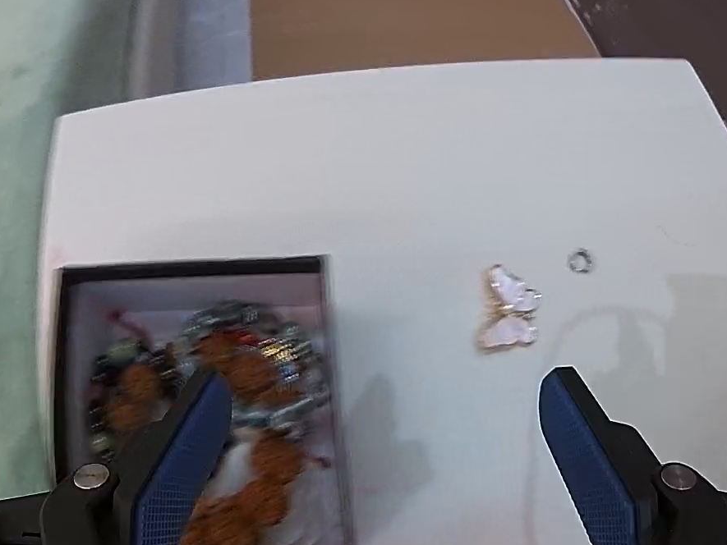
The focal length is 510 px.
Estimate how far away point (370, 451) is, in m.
0.203
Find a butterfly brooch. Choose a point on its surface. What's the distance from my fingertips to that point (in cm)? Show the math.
Where the fingertips would meet: at (381, 370), depth ≈ 13.1 cm
Butterfly brooch: at (511, 309), depth ≈ 23.4 cm
Ahead = object depth - fingertip depth = 23.4 - 13.1 = 10.3 cm
Right of the fingertips ≈ 6.2 cm
Down from the fingertips ≈ -0.1 cm
Total distance = √(ahead² + right² + down²) = √(10.3² + 6.2² + (-0.1)²) = 12.0 cm
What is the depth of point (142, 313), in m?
0.211
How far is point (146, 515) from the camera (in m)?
0.066
